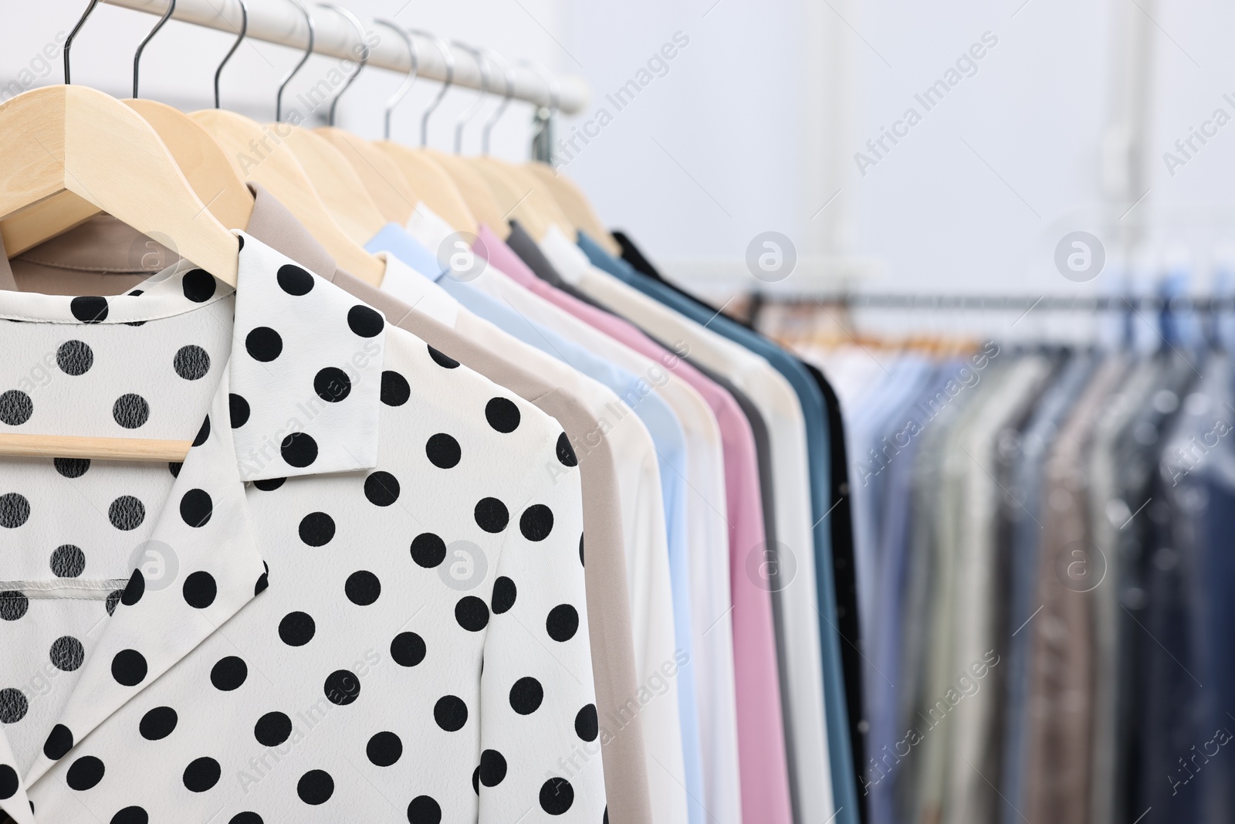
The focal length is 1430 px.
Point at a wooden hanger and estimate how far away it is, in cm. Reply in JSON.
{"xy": [285, 183], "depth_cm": 90.2}
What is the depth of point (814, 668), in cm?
105.3
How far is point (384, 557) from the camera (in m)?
0.808
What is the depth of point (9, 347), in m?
0.796
